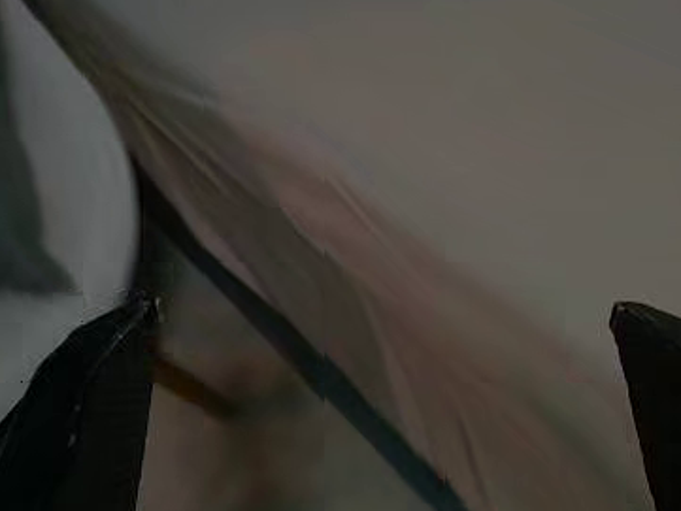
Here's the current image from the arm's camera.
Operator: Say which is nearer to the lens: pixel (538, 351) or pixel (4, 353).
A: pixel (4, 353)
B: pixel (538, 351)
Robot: B: pixel (538, 351)
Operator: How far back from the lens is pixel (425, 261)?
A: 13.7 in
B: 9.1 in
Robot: A: 13.7 in
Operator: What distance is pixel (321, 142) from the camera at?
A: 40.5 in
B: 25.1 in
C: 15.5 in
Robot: C: 15.5 in
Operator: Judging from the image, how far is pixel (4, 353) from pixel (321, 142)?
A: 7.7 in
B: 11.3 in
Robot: A: 7.7 in
